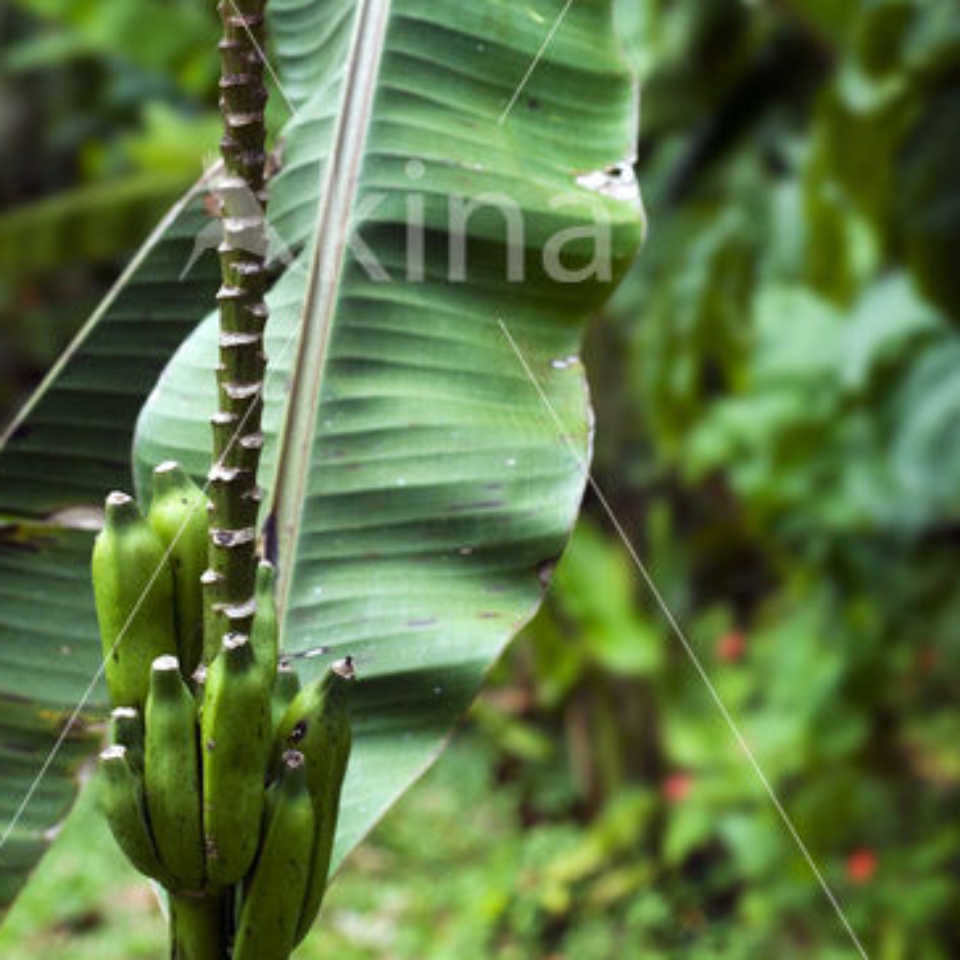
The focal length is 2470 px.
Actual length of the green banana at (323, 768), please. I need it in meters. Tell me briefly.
Probably 0.107 m.

